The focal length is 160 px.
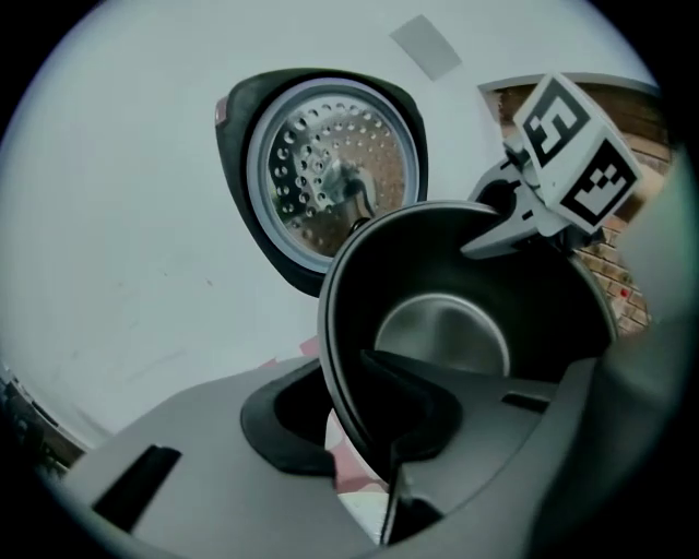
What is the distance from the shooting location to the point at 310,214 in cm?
16.7

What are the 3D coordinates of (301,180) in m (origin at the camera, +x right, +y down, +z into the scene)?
(-0.045, -0.094, 0.147)

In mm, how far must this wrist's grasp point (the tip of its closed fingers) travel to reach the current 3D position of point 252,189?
154

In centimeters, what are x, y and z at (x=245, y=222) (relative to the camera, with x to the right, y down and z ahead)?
(-8.6, -4.5, 12.3)

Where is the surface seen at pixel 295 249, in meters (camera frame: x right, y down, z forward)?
(-0.054, -0.028, 0.167)

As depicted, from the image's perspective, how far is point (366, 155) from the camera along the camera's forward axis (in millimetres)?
171

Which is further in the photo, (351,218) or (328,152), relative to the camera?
(351,218)

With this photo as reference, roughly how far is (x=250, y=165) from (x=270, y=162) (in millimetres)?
19

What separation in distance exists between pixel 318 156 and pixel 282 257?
109 millimetres

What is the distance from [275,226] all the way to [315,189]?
0.06m

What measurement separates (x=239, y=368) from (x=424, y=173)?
1.897 ft

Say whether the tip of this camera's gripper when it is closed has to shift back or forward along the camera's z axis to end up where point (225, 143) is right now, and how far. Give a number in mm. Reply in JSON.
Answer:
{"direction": "back", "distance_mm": 23}

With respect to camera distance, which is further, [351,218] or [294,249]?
[351,218]

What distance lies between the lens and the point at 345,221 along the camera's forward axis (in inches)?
7.64

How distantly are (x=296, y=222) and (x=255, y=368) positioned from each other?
0.42 metres

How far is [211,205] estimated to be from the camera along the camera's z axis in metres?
0.24

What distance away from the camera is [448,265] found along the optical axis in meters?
0.18

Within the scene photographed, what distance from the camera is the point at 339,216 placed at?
187mm

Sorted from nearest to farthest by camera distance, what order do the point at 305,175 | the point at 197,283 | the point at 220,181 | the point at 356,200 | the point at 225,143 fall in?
the point at 225,143
the point at 305,175
the point at 356,200
the point at 220,181
the point at 197,283

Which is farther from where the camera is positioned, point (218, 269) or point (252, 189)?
point (218, 269)

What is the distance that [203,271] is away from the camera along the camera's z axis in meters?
0.26

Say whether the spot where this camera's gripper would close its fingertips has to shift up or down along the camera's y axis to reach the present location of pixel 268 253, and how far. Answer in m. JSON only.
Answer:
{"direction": "up", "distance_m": 0.074}

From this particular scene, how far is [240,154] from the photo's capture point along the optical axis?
0.324 ft

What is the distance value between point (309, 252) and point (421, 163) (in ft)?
0.68

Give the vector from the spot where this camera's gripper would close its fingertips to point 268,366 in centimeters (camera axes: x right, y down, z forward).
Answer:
(-21.7, 18.6, 26.9)

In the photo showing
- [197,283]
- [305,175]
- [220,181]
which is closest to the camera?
[305,175]

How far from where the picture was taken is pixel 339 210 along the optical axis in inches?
7.22
